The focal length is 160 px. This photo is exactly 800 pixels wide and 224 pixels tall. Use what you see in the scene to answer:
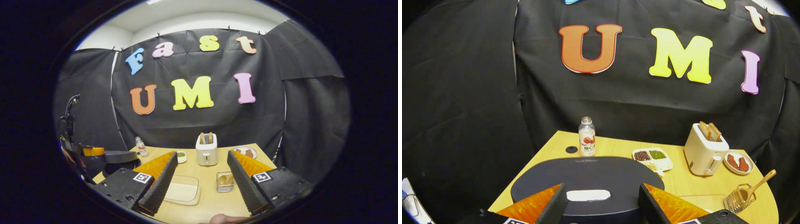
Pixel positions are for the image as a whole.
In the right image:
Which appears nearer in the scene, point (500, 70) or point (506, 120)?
point (500, 70)

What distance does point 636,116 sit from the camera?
739 millimetres

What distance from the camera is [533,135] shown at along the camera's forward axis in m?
0.903

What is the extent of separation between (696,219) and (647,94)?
688 millimetres

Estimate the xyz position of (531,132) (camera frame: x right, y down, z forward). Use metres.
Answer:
(-0.443, 0.135, 0.894)

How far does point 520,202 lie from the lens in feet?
0.301

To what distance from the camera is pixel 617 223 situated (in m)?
0.104

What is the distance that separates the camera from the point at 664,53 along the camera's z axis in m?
0.635

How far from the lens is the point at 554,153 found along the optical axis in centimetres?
59.0

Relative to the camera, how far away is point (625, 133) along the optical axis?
77.3cm

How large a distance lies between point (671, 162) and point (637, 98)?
1.205ft

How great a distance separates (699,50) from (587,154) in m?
0.759

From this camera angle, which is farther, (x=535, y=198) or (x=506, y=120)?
(x=506, y=120)

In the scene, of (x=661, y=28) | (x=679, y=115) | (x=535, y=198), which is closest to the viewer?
(x=535, y=198)

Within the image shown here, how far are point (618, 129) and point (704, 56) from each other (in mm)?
630

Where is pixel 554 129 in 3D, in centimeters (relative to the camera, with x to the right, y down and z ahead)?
(-27.2, 11.2, 85.9)

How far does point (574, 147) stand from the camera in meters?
0.636
